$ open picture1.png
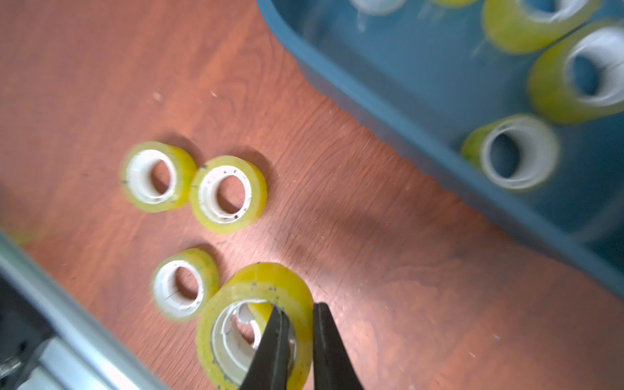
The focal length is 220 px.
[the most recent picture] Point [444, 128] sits 14.4 cm from the camera.
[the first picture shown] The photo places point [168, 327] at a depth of 16.6 cm.
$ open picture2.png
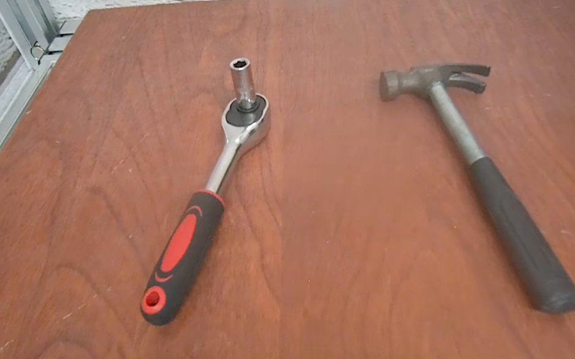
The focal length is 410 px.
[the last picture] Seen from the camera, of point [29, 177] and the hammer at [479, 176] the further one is point [29, 177].
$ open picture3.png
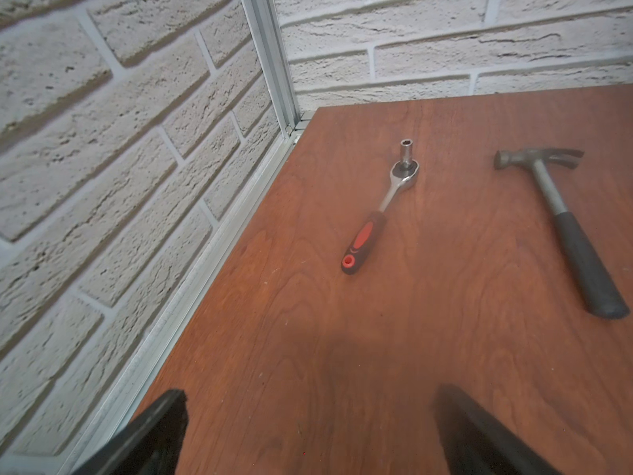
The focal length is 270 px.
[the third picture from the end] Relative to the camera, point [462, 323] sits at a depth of 14.9 cm.
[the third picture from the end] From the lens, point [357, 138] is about 15.0 cm away.
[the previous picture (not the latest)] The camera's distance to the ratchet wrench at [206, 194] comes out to 21.6 cm.
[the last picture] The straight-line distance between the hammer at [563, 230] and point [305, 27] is 42.3 cm.
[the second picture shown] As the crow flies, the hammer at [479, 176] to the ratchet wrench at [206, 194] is 14.2 cm.
